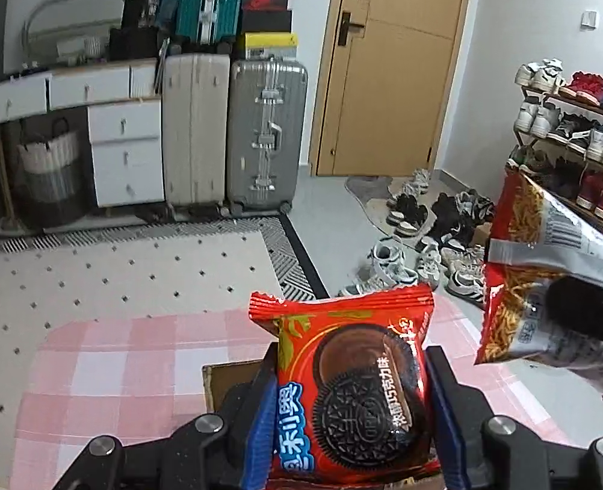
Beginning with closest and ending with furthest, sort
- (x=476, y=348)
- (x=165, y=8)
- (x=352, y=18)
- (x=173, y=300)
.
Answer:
1. (x=476, y=348)
2. (x=173, y=300)
3. (x=165, y=8)
4. (x=352, y=18)

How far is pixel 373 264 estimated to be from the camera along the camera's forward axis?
1.325 meters

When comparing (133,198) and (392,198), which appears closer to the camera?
(133,198)

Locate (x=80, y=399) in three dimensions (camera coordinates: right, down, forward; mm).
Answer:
(-298, 193, 392)

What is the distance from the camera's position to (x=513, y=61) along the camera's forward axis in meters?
1.824

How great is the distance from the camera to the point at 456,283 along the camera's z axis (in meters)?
1.412

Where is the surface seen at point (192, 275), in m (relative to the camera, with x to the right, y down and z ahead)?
(-0.429, 0.114, 1.404)

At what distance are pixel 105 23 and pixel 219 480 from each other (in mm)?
2187

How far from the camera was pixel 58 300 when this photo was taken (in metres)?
1.190

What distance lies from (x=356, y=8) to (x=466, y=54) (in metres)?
0.905

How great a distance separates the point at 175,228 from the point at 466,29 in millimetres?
2307

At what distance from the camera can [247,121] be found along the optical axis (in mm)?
1633

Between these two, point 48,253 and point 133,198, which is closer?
point 48,253

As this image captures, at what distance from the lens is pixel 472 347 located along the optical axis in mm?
530

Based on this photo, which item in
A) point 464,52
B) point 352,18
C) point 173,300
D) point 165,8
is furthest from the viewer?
point 464,52

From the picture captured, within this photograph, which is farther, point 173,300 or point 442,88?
point 442,88

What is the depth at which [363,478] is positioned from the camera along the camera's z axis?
0.287ft

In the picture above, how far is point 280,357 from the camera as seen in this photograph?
11.2cm

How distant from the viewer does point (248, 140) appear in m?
1.680

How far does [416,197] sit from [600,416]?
62.23 inches

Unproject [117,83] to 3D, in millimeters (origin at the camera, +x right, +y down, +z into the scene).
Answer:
(-844, -708, 1395)

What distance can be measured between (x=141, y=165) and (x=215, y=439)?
1.760 meters

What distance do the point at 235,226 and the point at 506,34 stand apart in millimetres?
2044
